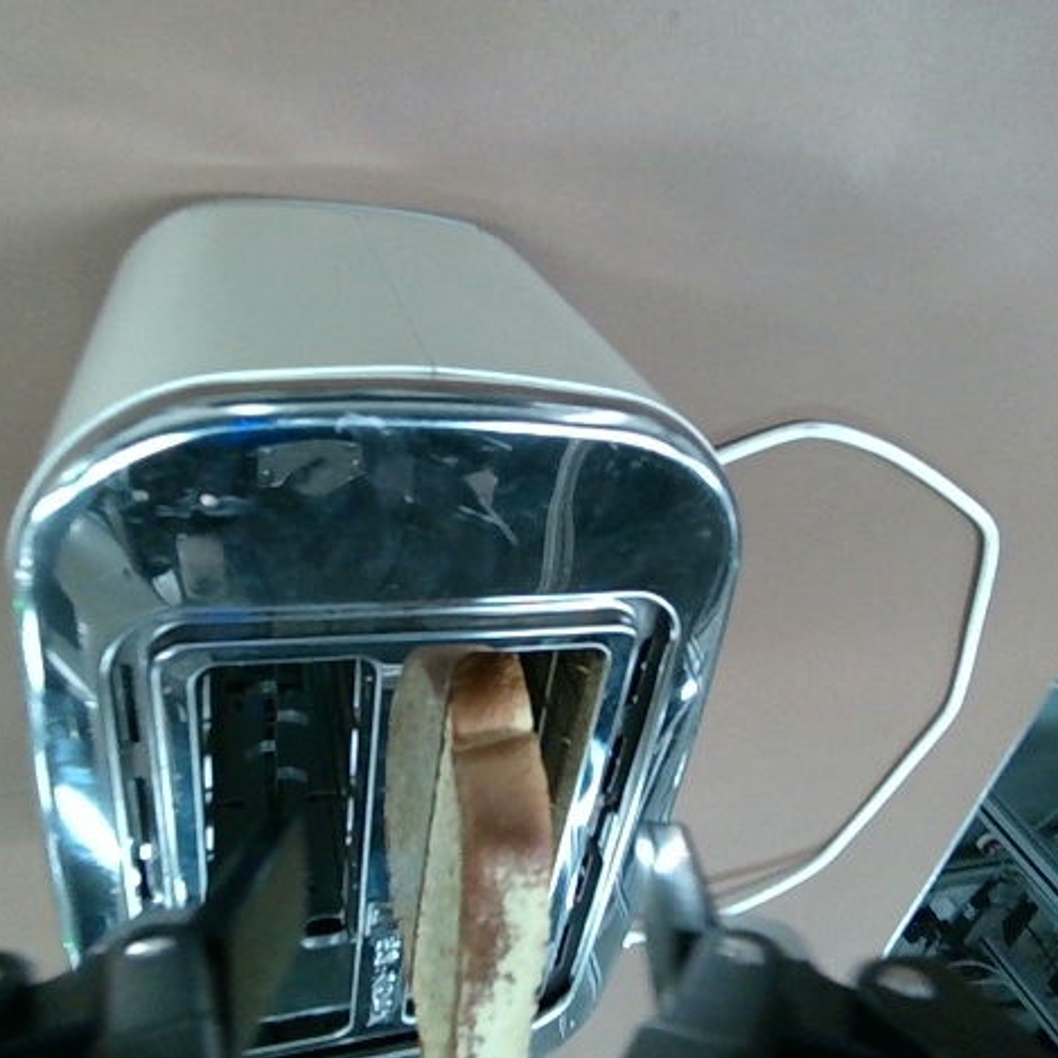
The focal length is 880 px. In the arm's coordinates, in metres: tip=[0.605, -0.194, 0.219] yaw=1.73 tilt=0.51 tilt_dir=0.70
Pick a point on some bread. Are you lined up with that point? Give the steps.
Bread: pixel (468, 801)
Going straight down, the gripper lands at: (456, 791)
Offset right in the picture ≈ 0.002 m
Offset up in the picture ≈ -0.001 m
Picture right, in the arm's axes = (cos(yaw), sin(yaw)) = (cos(1.73), sin(1.73)) = (-0.159, 0.987)
Picture up, in the arm's axes = (-sin(yaw), cos(yaw)) = (-0.987, -0.159)
Move = offset right × picture right + offset up × picture up = 0.002 × (-0.159, 0.987) + (-0.001) × (-0.987, -0.159) = (0.001, 0.002) m
New position = tip + move = (0.605, -0.194) + (0.001, 0.002) = (0.606, -0.192) m
Length of the move = √(0.001² + 0.002²) = 0.002 m
Lined up (within 0.02 m)? 0.002 < 0.02, so yes
